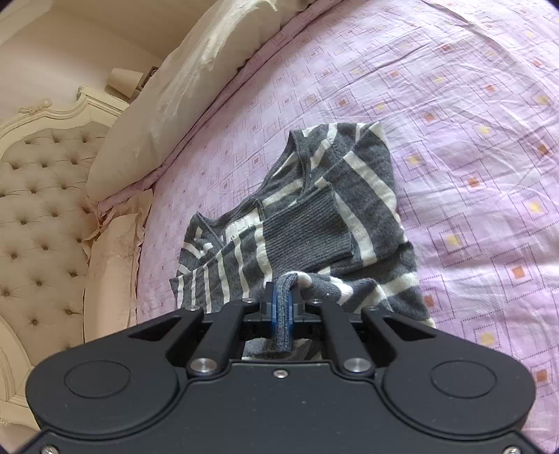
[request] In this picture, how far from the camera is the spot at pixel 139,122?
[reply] about 740 mm
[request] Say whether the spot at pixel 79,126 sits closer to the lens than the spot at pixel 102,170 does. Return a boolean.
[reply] false
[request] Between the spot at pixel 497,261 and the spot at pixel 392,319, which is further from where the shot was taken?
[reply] the spot at pixel 497,261
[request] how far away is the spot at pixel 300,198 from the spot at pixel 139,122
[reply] about 746 mm
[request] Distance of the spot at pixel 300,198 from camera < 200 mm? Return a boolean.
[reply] false
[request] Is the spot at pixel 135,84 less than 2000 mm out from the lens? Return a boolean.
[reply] true
